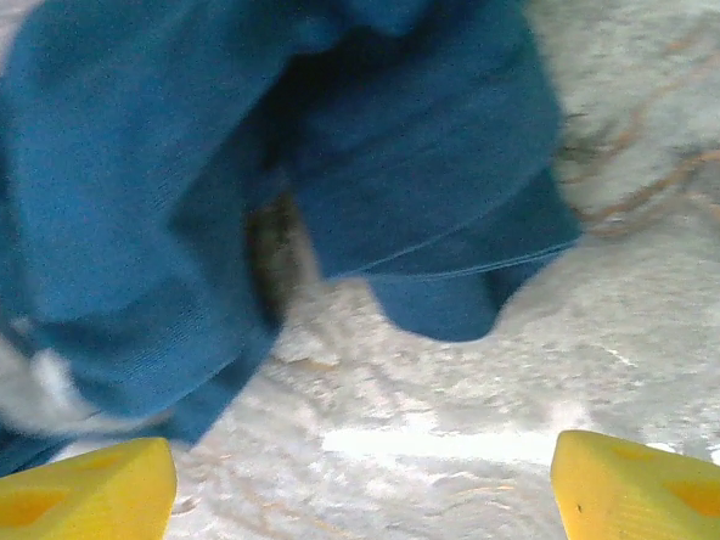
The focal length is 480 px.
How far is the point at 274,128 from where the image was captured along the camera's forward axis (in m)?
0.124

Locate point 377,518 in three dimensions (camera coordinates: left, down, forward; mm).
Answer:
(-7, 95, 179)

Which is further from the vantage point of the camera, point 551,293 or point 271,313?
point 271,313

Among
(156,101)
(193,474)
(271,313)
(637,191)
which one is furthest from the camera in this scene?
(193,474)

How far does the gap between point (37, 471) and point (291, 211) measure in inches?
4.23

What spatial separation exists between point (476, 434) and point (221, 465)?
0.121m

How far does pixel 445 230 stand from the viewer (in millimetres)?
108

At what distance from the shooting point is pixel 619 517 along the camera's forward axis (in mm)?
72

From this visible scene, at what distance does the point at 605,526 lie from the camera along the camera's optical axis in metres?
0.076

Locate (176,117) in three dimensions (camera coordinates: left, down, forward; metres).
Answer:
(0.036, -0.030, 0.092)

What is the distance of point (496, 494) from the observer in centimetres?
15.4

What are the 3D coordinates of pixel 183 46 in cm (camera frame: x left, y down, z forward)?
(3.4, -4.3, 9.1)

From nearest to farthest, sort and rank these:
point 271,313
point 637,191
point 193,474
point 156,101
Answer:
point 156,101 → point 637,191 → point 271,313 → point 193,474

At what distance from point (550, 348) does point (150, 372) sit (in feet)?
0.370

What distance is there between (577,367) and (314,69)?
0.107 m

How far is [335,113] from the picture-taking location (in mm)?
116

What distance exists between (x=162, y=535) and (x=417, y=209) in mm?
85

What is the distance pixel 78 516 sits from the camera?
64 mm

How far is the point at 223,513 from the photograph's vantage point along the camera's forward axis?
21.9cm

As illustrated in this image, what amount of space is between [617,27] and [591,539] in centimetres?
11.1

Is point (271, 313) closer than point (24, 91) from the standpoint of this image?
No

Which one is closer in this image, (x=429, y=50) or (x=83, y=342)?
(x=429, y=50)

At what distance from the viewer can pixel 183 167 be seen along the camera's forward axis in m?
0.095
